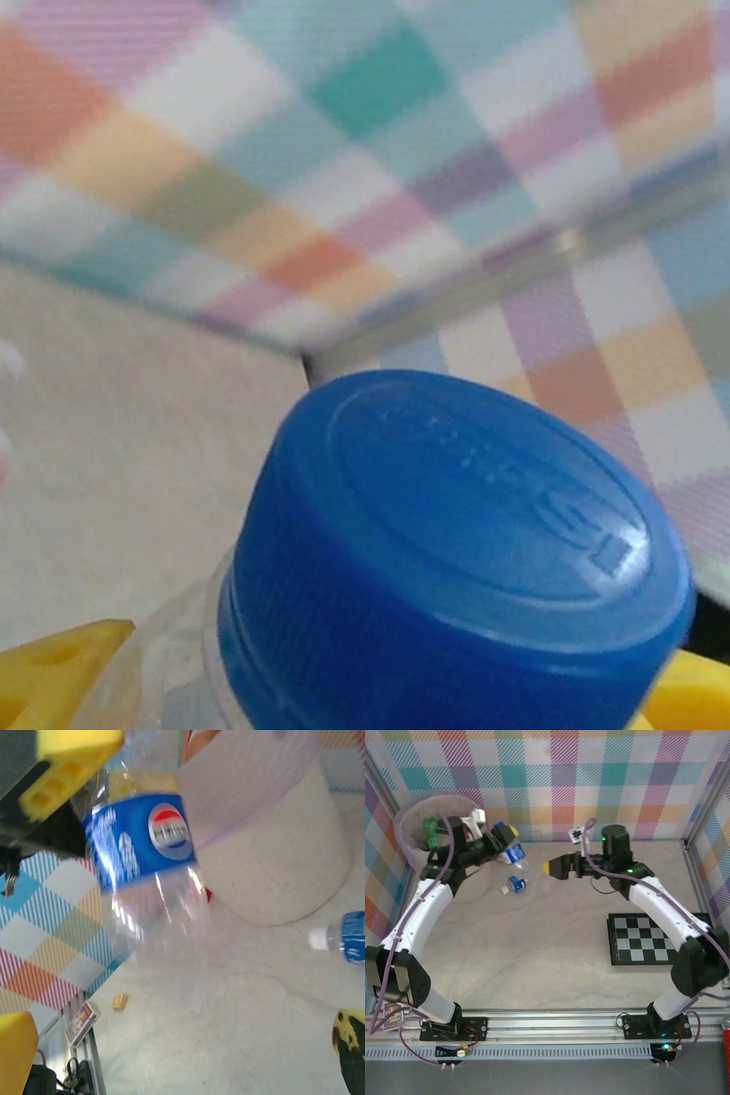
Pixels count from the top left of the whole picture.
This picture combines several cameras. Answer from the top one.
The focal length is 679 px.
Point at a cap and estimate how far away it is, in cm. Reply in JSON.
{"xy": [462, 568], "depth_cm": 5.3}
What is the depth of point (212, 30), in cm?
40.6
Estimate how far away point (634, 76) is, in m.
0.552
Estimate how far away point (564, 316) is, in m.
0.800
